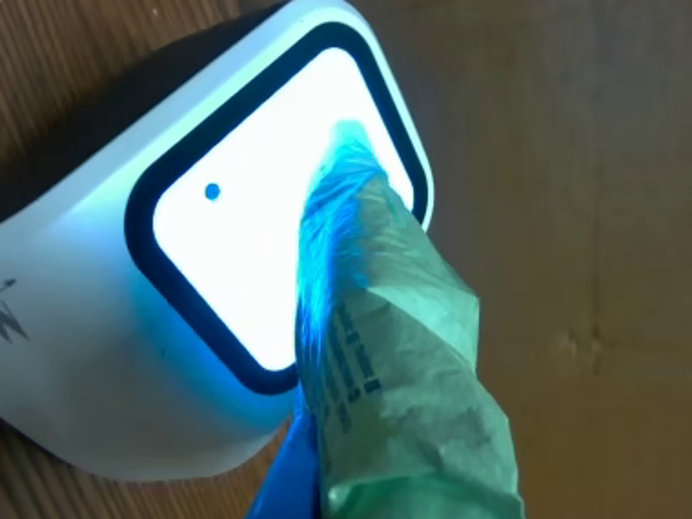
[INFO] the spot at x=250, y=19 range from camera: 0.149 m.
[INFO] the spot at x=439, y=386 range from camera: 0.074 m.
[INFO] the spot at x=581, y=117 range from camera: 0.207 m.
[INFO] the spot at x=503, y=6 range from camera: 0.208 m.
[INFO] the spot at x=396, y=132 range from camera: 0.172 m.
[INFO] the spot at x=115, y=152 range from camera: 0.120 m.
